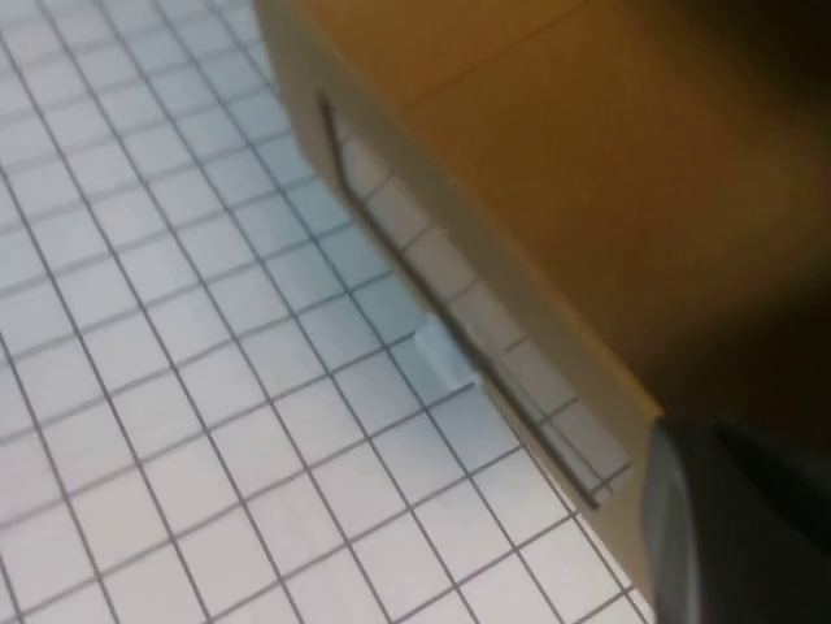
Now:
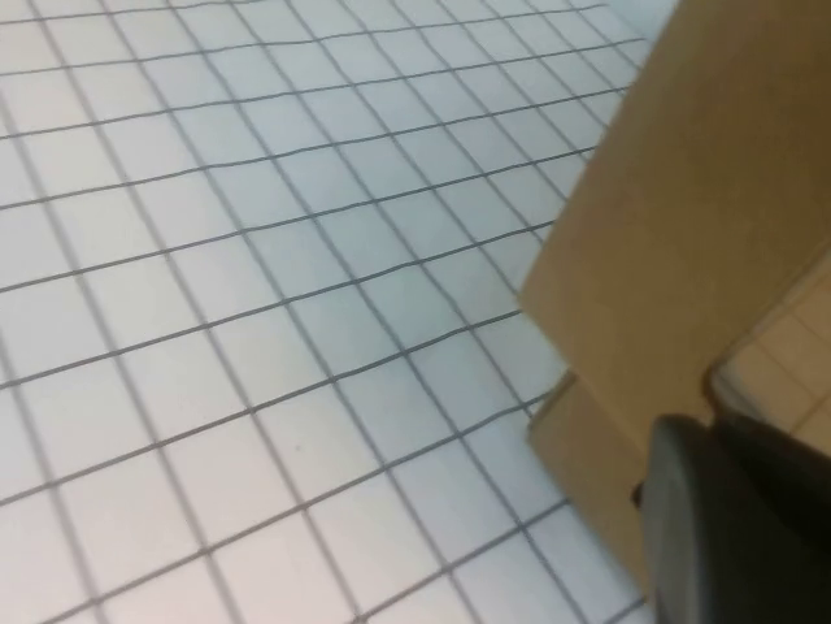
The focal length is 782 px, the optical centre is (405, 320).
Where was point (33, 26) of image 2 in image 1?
out of view
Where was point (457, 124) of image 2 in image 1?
out of view
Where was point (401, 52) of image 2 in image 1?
out of view
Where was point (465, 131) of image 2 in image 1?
out of view
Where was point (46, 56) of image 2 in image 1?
out of view
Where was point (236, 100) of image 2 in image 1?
out of view
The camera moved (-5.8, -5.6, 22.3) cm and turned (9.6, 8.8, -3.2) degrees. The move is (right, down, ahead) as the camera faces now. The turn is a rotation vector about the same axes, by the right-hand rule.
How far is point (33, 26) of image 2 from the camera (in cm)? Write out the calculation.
In image 1: out of view, so can't triangulate
Depth ≈ 46.9 cm
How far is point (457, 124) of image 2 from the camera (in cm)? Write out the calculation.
In image 1: out of view, so can't triangulate
Depth ≈ 51.5 cm
